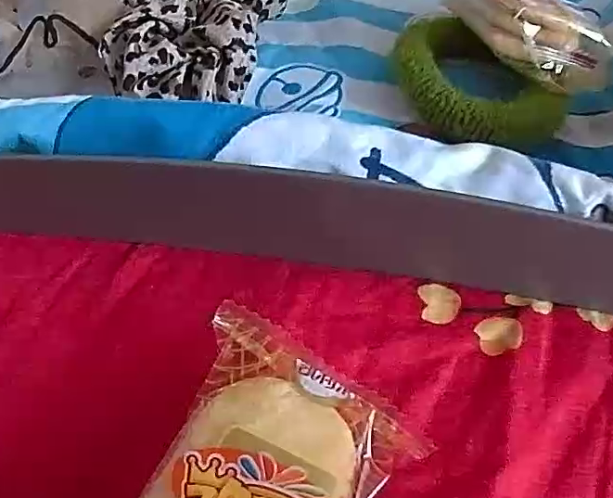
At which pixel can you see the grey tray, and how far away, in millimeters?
(296, 222), 158 millimeters

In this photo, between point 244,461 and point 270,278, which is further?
point 270,278

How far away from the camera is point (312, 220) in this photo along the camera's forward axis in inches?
6.17

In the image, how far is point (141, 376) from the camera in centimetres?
14.6

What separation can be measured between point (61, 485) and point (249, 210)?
8.9 centimetres

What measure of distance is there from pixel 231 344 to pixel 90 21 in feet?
0.488

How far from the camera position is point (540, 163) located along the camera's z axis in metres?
0.145

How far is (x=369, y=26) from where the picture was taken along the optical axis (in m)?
0.249

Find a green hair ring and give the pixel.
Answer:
(477,87)

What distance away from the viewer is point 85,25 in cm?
19.6

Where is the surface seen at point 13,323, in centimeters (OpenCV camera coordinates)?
(-9.0, 1.9, 15.8)

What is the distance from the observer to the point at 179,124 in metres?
0.150

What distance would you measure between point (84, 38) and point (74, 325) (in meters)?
0.112

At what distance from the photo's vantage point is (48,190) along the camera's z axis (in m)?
0.161

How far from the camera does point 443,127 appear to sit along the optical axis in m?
0.194

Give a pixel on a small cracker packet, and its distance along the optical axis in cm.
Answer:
(518,13), 18.0 cm

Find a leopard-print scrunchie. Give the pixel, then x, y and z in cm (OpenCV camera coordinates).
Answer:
(194, 27), at (-4.2, -8.6, 20.5)

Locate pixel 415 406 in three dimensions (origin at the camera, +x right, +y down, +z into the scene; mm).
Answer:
(28, 40, 140)

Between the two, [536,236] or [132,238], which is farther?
[132,238]

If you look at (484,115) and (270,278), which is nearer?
(270,278)

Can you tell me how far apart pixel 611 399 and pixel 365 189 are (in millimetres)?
89
